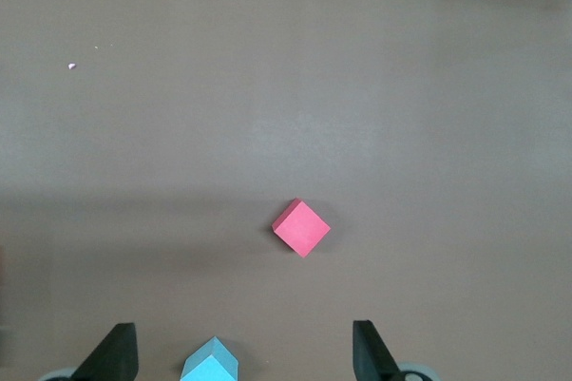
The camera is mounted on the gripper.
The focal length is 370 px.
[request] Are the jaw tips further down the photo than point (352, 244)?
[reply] yes
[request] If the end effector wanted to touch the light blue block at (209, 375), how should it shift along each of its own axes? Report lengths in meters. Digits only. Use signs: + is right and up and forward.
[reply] -0.075, -0.251, 0.346
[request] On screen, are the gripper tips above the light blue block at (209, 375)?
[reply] yes
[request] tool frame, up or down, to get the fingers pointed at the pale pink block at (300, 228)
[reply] down
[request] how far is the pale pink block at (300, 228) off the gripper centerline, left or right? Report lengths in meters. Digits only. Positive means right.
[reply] 0.058
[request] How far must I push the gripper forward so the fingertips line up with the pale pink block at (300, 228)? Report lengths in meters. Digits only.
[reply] 0.362
